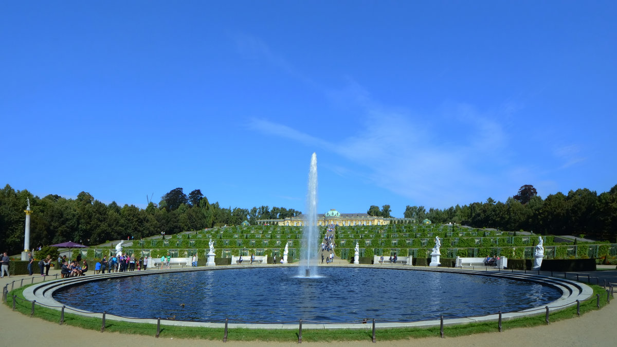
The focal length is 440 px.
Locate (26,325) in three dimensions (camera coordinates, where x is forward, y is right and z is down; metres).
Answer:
(14.77, -9.46, 5.12)

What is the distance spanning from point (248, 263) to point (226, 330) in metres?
37.1

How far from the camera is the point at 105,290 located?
25750 mm

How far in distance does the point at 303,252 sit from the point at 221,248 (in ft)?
36.7

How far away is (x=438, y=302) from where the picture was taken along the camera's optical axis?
70.2 feet

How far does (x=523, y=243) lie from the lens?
2411 inches

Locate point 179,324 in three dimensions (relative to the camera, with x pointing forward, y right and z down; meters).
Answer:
(14.52, -4.27, 4.98)

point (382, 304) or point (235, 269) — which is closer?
point (382, 304)

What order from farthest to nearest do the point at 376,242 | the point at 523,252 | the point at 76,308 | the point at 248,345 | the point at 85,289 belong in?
1. the point at 376,242
2. the point at 523,252
3. the point at 85,289
4. the point at 76,308
5. the point at 248,345

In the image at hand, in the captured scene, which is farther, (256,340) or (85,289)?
(85,289)

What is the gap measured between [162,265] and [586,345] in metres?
37.1

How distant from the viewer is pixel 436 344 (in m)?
12.7

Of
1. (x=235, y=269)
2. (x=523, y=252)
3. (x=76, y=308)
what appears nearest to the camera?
(x=76, y=308)

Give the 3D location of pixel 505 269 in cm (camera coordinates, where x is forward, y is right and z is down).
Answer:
(4050, 1817, 881)

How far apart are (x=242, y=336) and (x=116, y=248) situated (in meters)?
29.7

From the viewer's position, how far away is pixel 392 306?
2022cm

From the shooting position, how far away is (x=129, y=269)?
38500 mm

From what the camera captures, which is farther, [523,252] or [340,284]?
[523,252]

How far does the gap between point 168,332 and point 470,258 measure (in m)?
38.5

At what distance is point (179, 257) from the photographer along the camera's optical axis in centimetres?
5172

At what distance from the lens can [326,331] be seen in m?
13.6

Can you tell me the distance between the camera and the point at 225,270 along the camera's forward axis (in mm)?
40781

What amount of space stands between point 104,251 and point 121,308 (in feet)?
121
